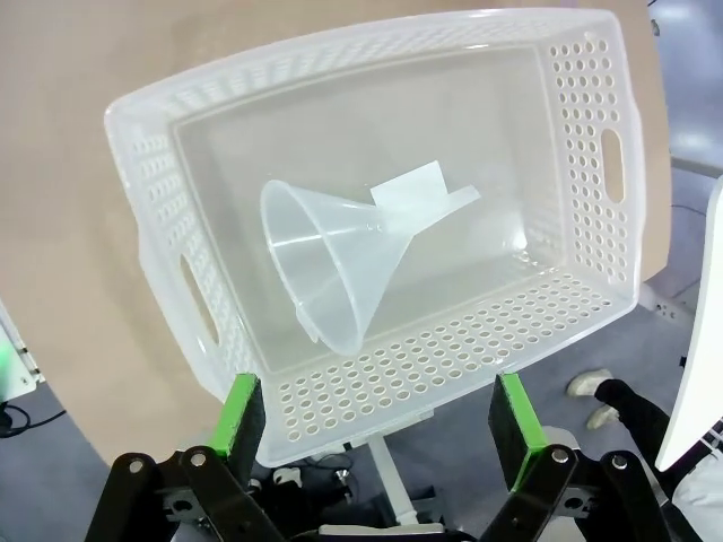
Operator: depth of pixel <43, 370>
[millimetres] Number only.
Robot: 238
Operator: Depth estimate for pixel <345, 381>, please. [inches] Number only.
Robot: 10.8
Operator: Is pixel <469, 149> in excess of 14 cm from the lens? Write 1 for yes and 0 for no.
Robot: 1
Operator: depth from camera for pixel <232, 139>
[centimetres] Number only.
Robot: 22.8
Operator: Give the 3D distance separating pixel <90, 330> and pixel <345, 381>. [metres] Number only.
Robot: 0.184
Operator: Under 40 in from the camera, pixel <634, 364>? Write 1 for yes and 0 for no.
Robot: 0
